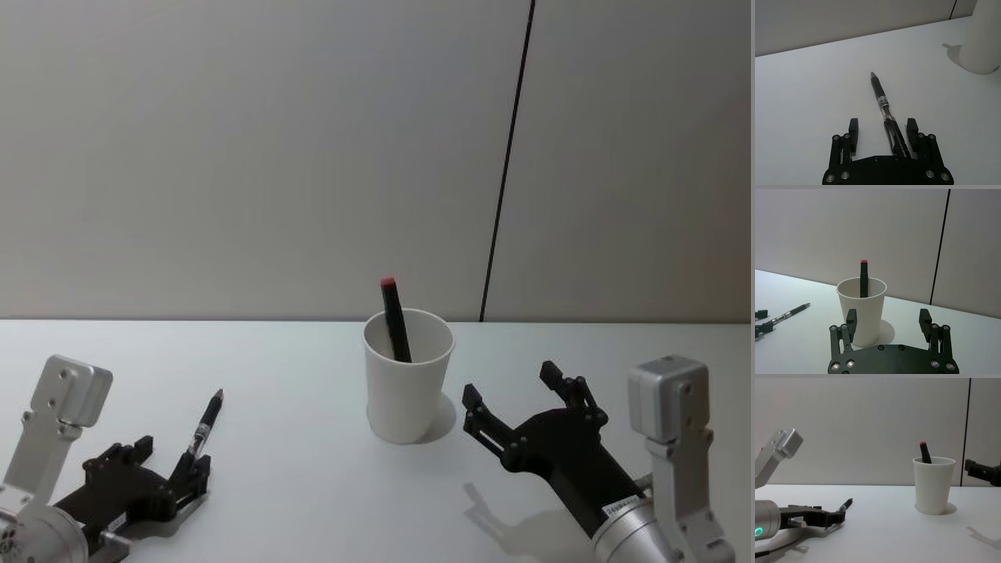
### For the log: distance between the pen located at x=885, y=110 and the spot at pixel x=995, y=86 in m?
0.183

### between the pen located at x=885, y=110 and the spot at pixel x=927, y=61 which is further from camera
spot at pixel x=927, y=61

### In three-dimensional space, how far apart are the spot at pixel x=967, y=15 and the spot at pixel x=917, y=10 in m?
0.197

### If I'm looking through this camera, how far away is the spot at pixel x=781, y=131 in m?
0.173

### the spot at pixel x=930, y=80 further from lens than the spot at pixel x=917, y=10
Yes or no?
no

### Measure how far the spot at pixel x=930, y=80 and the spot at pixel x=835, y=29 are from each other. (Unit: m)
0.214

